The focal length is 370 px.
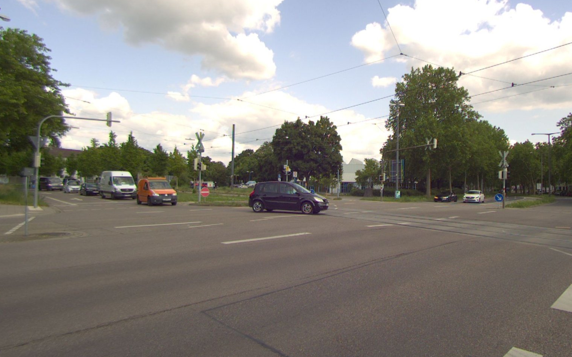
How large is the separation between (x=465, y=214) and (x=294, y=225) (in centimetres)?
1066

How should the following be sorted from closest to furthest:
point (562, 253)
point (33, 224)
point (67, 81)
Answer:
point (562, 253) < point (33, 224) < point (67, 81)

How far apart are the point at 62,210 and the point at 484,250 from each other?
19.1m

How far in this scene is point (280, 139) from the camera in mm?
60493

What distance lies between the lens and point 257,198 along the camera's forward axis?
19.4 m

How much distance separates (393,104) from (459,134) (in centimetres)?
1044

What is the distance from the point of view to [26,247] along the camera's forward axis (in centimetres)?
803

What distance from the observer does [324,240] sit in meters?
9.13

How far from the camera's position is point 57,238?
9.21m

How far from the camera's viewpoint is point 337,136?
62.6m

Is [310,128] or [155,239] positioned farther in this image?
[310,128]

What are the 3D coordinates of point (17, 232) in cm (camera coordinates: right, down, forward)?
(-677, 132, 994)

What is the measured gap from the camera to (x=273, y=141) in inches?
2515

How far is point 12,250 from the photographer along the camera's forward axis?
766cm

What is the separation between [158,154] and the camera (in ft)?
196

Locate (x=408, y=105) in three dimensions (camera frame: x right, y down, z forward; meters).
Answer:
(16.75, -9.61, 49.24)

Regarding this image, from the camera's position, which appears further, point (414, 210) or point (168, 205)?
point (168, 205)

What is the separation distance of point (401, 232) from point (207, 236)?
5425 mm

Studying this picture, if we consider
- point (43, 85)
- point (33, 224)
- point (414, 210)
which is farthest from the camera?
point (43, 85)

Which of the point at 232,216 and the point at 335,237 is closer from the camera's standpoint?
the point at 335,237

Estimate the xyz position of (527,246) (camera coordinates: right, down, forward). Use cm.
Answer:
(573, 154, 831)

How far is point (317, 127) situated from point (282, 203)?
43.5m

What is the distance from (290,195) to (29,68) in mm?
24956
